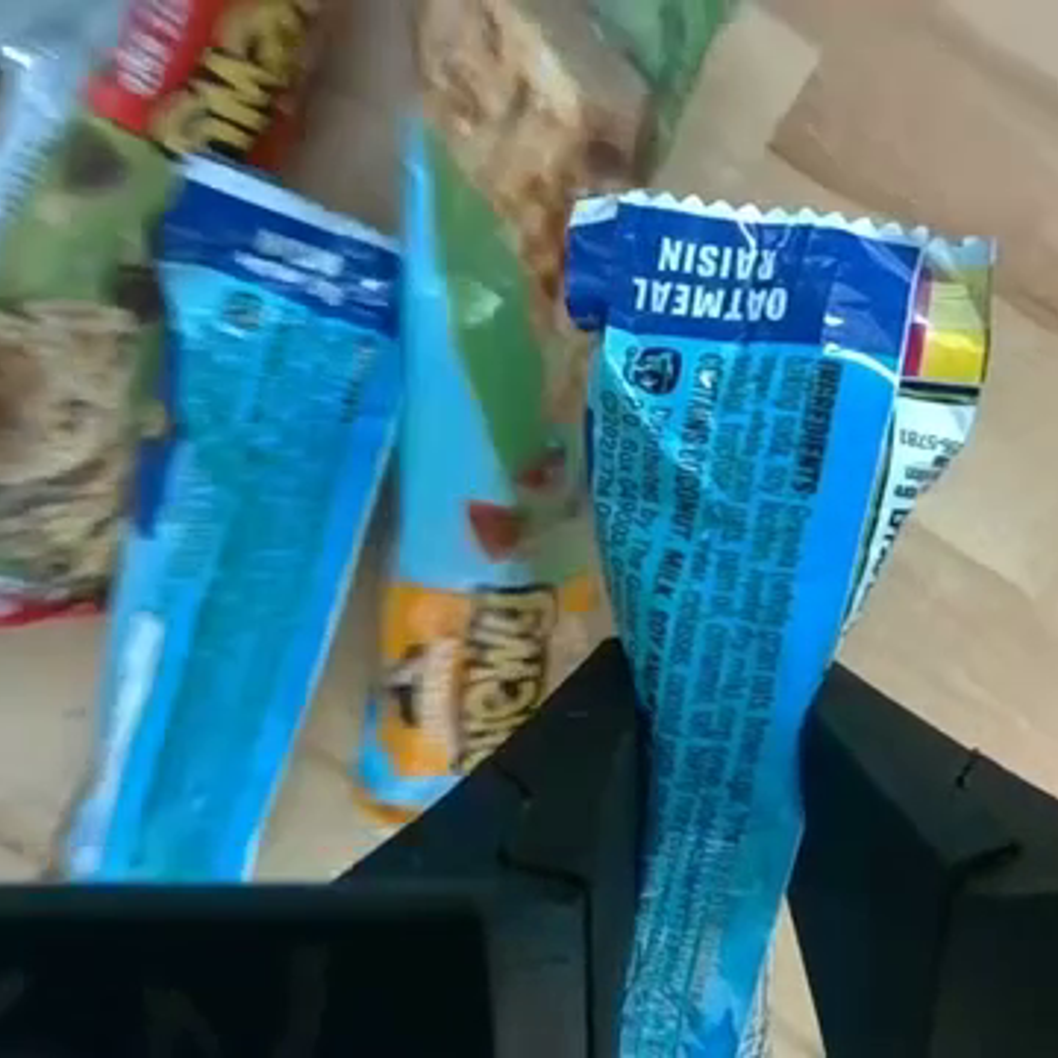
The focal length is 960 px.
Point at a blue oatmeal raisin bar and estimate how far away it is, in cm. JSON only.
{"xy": [759, 504], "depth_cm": 8.1}
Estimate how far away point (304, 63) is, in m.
0.11
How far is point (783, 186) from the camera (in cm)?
12.2
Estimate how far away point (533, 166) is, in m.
0.10
